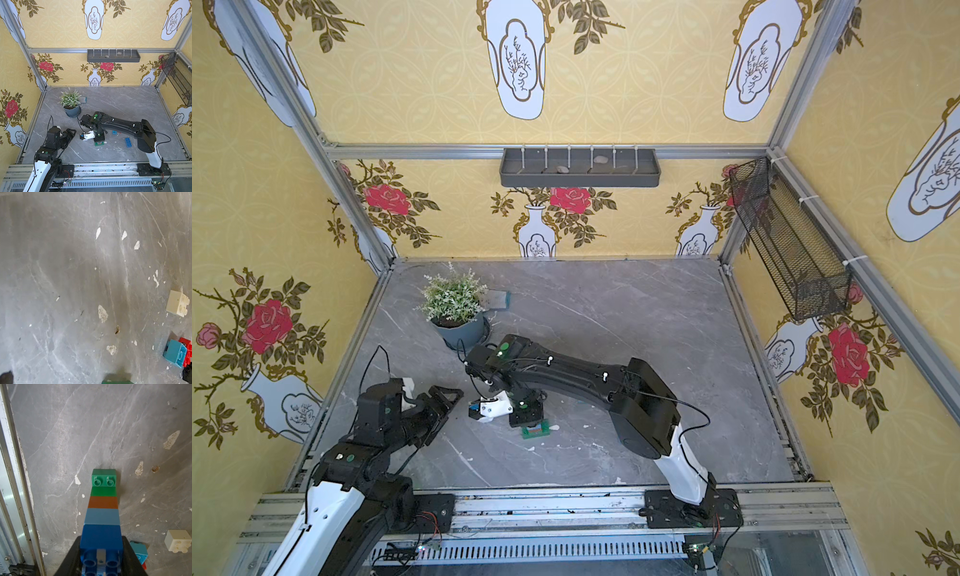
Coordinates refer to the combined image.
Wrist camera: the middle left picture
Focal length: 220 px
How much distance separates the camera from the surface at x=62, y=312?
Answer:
199 millimeters
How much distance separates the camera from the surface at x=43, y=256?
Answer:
173 millimeters
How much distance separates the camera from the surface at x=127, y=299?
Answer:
271 millimeters
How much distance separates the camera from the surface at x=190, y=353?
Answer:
409 millimeters
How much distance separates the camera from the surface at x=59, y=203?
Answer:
173 millimeters
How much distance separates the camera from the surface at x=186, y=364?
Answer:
407 millimeters
